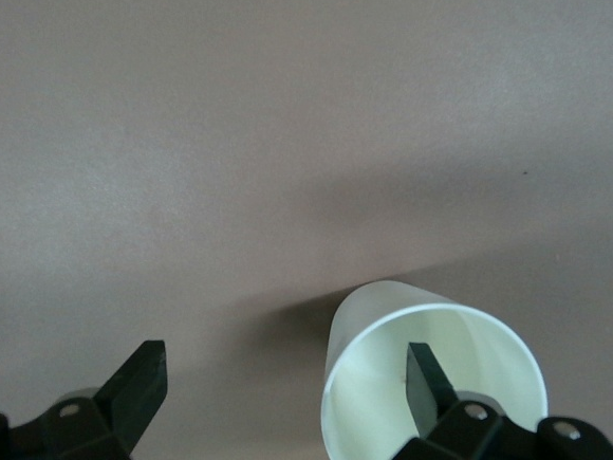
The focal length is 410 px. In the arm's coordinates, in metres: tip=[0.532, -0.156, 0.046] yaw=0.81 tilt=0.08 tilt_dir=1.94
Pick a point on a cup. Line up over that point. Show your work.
Cup: pixel (366, 417)
Going straight down, the gripper lands at: (289, 326)
Error right in the picture ~ 0.037 m
Error up in the picture ~ -0.037 m
Picture right, in the arm's axes = (cos(yaw), sin(yaw)) = (cos(0.81), sin(0.81)) = (0.689, 0.724)
Picture up, in the arm's axes = (-sin(yaw), cos(yaw)) = (-0.724, 0.689)
Move = error right * picture right + error up * picture up = 0.037 * (0.689, 0.724) + (-0.037) * (-0.724, 0.689) = (0.052, 0.001) m
New position = tip + move = (0.532, -0.156) + (0.052, 0.001) = (0.584, -0.155) m
Length of the move = sqrt(0.052**2 + 0.001**2) = 0.052 m
Already lined up (within 0.02 m)? 0.052 >= 0.02, so no
